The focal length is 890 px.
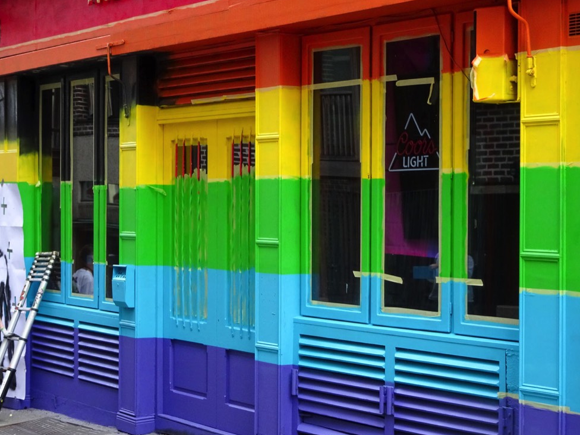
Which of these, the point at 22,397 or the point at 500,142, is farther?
the point at 22,397

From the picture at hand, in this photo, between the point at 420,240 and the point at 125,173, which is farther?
the point at 125,173

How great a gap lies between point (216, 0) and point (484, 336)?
3800mm

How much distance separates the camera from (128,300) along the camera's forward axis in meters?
8.65

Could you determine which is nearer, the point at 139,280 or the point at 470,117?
the point at 470,117

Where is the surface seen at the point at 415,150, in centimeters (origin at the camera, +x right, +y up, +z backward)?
(93, 49, -656)

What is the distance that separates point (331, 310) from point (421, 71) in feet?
6.59

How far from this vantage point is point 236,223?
805 centimetres

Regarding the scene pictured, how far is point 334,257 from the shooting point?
7.18 metres

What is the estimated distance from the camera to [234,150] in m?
8.13

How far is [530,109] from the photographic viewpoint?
5.57 m

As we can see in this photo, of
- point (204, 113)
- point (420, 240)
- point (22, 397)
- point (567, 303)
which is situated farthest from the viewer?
point (22, 397)

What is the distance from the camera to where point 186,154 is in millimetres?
8603

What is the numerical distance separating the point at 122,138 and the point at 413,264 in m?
3.67

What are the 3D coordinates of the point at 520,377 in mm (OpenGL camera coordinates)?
(1456, -1006, -5592)

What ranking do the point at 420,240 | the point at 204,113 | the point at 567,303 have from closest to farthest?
the point at 567,303 → the point at 420,240 → the point at 204,113

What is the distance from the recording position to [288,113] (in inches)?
286

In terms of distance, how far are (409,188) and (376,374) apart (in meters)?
1.42

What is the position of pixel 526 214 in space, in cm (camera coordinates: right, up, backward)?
(149, 2, -559)

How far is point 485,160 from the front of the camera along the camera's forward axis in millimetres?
6095

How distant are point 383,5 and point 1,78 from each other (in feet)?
19.2

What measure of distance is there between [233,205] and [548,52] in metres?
3.49

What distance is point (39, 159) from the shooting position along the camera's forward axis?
10306 millimetres
